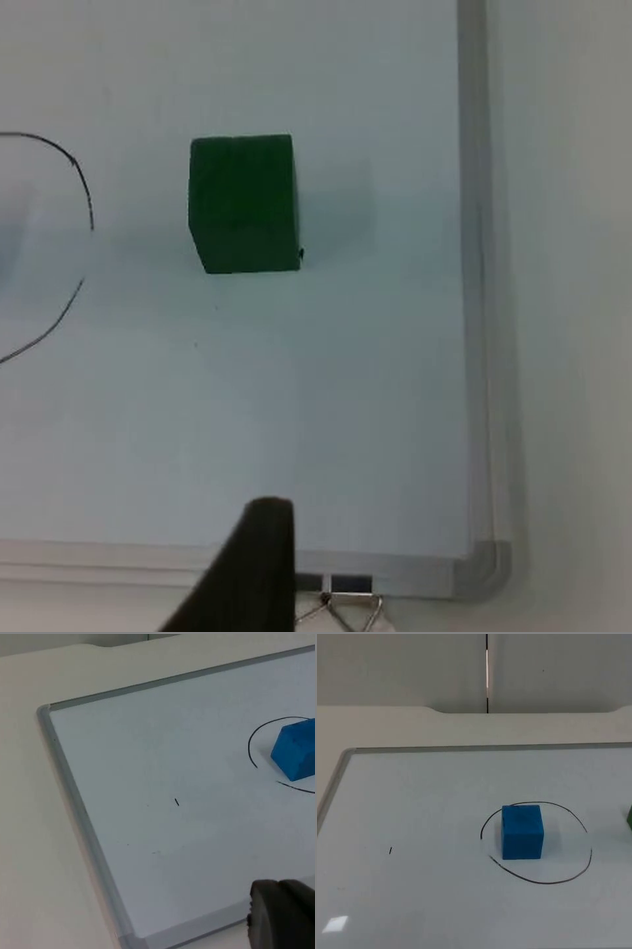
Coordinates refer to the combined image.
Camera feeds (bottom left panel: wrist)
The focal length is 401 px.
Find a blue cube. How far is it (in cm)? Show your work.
Position in the image: (301, 748)
Endpoints: (293, 724), (308, 776)
Apparent span = sqrt((308 - 293)^2 + (776 - 724)^2) = 54 px
Real span ≈ 6.8 cm
Distance = focal length * real span / apparent span = 401 * 6.8 / 54 = 50.5 cm
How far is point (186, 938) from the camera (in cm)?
37.8
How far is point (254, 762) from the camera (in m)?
0.53
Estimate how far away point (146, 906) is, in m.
0.40
